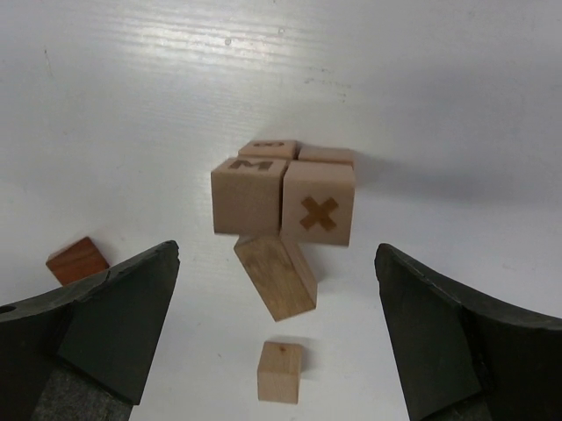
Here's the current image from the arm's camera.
[request] To keep the tan block at <274, 262> from colliding with the small dark-brown rectangular wooden block at <81, 260>, which sideways direction in the image should it not be moved, left or right? Answer in JSON.
[reply] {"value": "left"}
[request] From the camera's view, to catch the small dark-brown rectangular wooden block at <81, 260> before it topples sideways into the small cube at <282, 359>, put the support on its right or left side? Answer in JSON.
[reply] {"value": "right"}
